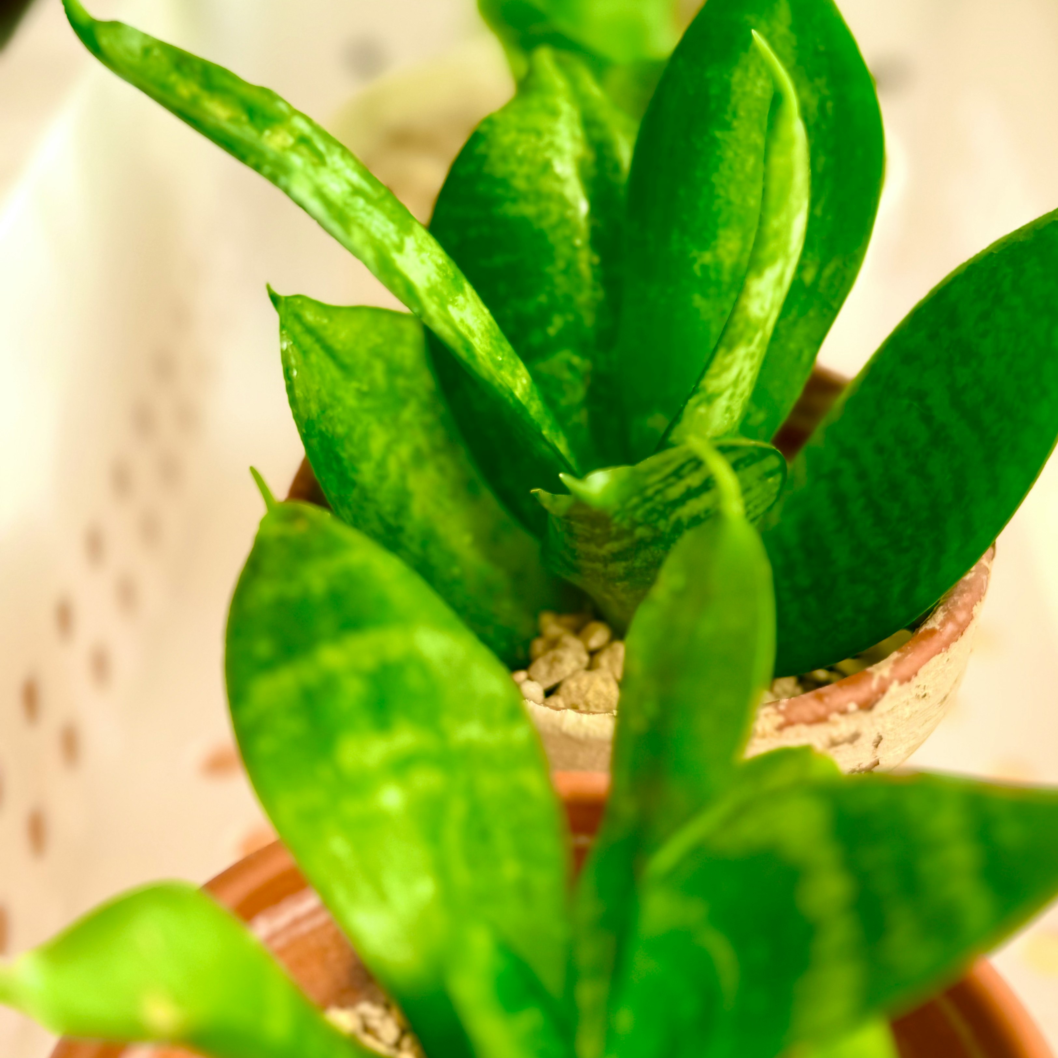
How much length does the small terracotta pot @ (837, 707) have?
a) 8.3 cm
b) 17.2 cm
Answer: a)
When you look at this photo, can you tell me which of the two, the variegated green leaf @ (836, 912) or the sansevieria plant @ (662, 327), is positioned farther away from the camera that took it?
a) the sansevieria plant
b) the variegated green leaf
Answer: a)
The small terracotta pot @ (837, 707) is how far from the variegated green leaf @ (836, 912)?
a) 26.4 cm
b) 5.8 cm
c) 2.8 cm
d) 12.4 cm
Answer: b)
